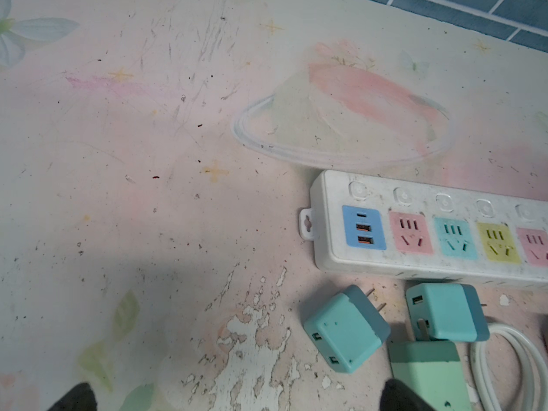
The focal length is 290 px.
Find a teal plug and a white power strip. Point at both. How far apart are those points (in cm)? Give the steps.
Teal plug: pixel (445, 306), depth: about 22.6 cm
White power strip: pixel (396, 228), depth: about 24.3 cm
Offset across the image: about 6.3 cm
Depth offset = 24.3 - 22.6 = 1.7 cm
Total distance = sqrt(offset across the image^2 + depth offset^2) = sqrt(6.3^2 + 1.7^2) = 6.5 cm
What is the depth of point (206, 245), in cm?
24.3
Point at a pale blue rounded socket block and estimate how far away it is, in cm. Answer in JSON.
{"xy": [347, 329], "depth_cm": 20.5}
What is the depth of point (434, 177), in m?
0.320
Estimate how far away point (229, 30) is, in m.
0.359
